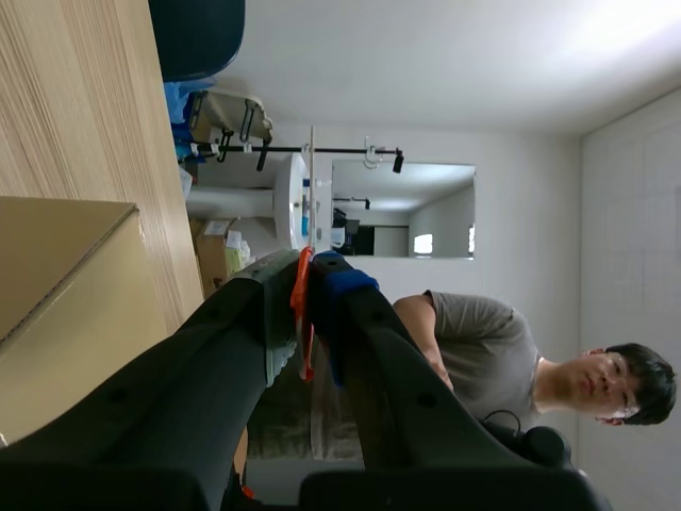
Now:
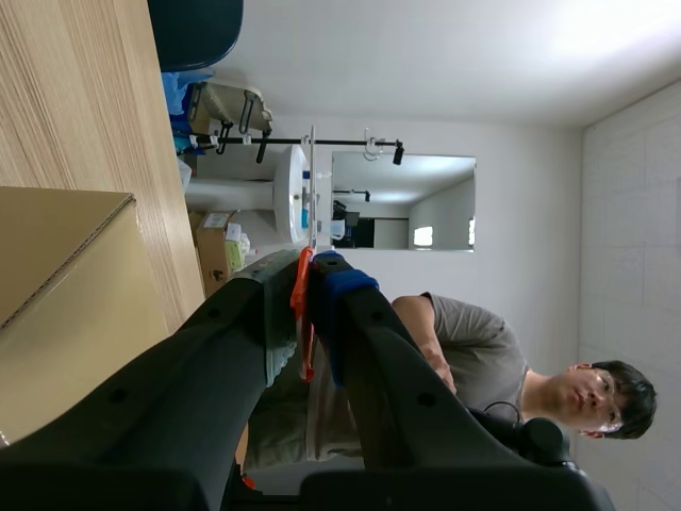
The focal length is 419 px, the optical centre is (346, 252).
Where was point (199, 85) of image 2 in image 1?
[200, 94]
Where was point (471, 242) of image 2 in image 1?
[472, 249]
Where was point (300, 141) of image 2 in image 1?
[300, 149]
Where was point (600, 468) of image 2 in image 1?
[602, 478]
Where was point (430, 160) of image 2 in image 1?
[430, 168]
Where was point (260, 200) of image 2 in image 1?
[260, 208]
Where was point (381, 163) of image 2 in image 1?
[381, 171]
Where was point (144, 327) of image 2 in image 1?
[145, 335]
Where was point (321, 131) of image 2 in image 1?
[321, 139]
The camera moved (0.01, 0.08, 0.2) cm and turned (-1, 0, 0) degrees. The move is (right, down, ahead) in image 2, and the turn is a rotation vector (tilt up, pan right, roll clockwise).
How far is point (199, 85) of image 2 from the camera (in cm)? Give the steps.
Same point in image 1: (200, 94)
Lens distortion: small
With the camera's turn undone = (200, 94) rotated by (1, 0, 0) degrees = (199, 86)
Shift in y = 86 - 85 = 1 px, too small to triangulate
Depth ≈ 179.5 cm
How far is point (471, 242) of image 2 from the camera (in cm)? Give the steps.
Same point in image 1: (472, 249)
Lens distortion: small
With the camera's turn undone = (472, 249) rotated by (1, 0, 0) degrees = (472, 242)
Shift in x = 472 - 471 = 1 px, too small to triangulate
Depth ≈ 241.1 cm
